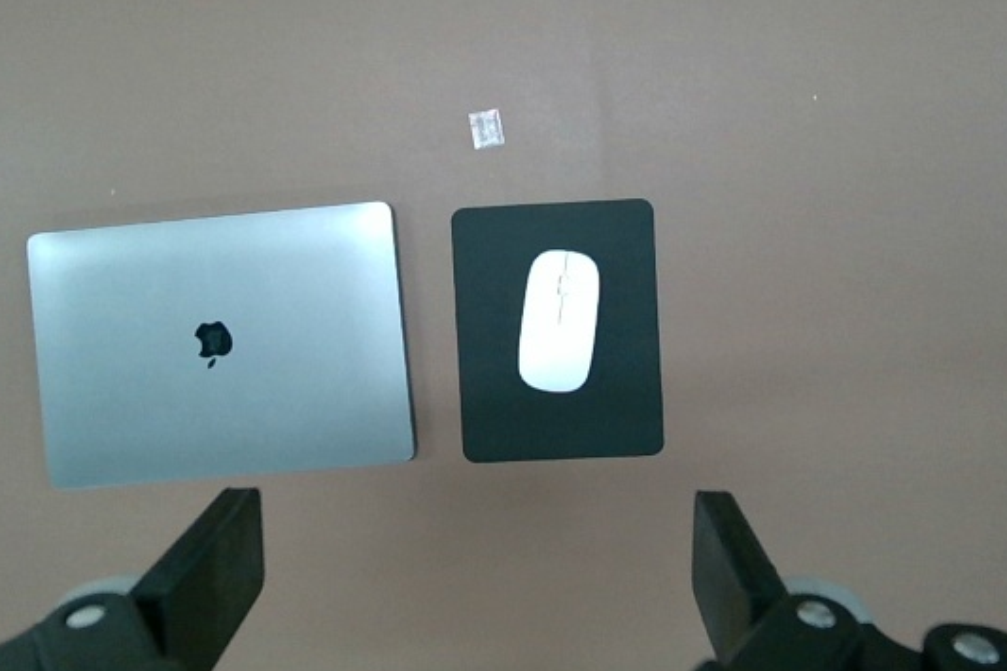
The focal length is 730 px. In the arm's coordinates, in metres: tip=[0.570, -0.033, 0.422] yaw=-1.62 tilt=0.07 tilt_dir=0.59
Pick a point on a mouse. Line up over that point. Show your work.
Mouse: pixel (558, 322)
Where the gripper would land: (537, 293)
Gap right in the image ≈ 0.016 m
Gap up in the image ≈ -0.022 m
Image right, in the arm's axes = (cos(yaw), sin(yaw)) = (cos(-1.62), sin(-1.62)) = (-0.049, -0.999)
Image up, in the arm's axes = (-sin(yaw), cos(yaw)) = (0.999, -0.049)
Move = gap right × image right + gap up × image up = 0.016 × (-0.049, -0.999) + (-0.022) × (0.999, -0.049) = (-0.023, -0.015) m
Goal = tip + move = (0.570, -0.033) + (-0.023, -0.015) = (0.547, -0.048) m
Length of the move = √((-0.023)² + (-0.015)²) = 0.027 m
Lined up before the move (within 0.02 m)? 0.027 ≥ 0.02, so no
